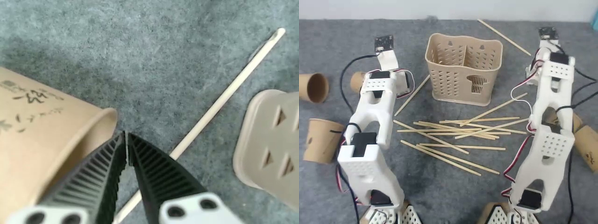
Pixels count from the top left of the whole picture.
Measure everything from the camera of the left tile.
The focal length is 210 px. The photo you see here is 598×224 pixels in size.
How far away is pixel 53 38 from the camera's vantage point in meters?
0.144

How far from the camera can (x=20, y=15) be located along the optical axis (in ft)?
0.464

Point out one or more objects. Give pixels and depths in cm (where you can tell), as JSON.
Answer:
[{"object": "chopstick", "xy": [219, 105], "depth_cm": 15.7}, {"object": "cup", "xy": [47, 135]}]

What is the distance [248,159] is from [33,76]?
0.520 ft

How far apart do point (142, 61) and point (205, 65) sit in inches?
1.84

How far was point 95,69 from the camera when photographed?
0.147 meters

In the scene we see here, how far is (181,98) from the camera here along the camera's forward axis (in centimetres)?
15.4

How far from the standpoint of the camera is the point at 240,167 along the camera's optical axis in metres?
0.155

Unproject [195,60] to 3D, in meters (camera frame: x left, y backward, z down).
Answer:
(-0.034, -0.154, -0.038)

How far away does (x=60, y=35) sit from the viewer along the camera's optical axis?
0.144 meters

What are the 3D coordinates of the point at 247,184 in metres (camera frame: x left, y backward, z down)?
(-0.074, -0.159, 0.054)

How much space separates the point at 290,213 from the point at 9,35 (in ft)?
0.820

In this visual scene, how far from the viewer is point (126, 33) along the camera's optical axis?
148mm

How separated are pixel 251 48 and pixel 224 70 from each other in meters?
0.027

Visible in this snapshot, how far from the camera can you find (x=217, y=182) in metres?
0.163
